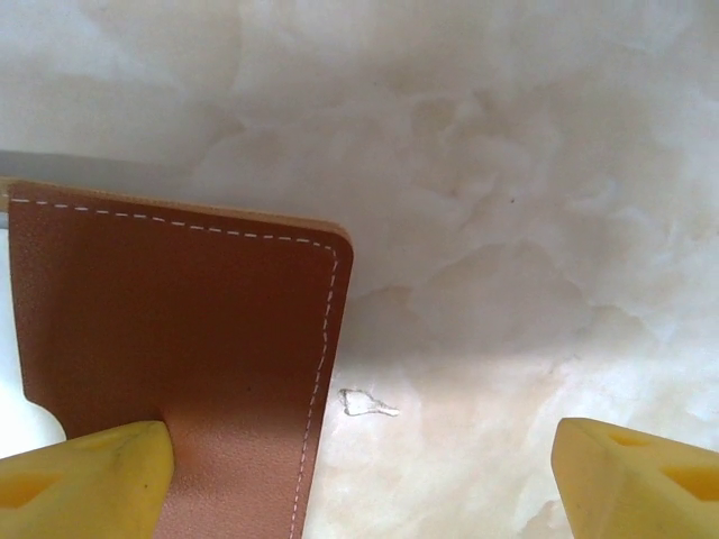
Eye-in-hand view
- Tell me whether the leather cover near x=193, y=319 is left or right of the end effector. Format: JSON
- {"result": "left"}
